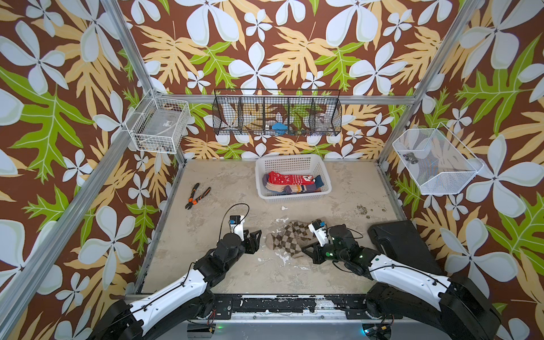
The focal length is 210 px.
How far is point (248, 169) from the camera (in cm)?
119.5
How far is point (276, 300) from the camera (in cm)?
77.6
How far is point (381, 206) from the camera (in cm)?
103.5
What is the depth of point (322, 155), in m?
1.25
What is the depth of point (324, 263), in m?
0.86
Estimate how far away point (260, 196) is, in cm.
94.9
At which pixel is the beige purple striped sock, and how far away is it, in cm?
(316, 186), 104.9 cm
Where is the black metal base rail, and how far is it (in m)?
(354, 306), 0.754 m
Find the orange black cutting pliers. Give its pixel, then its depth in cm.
(191, 201), 103.4 cm
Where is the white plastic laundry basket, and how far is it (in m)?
(294, 176), 1.099 m
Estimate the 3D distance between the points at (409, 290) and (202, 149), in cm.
111.0
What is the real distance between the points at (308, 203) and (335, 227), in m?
0.34
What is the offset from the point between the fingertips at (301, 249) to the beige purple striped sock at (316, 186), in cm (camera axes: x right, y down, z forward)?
10.6, -24.2, 22.6
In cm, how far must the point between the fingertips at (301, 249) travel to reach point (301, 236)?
9.8
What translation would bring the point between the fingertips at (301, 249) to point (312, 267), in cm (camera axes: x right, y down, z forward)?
4.6, 8.4, 2.9
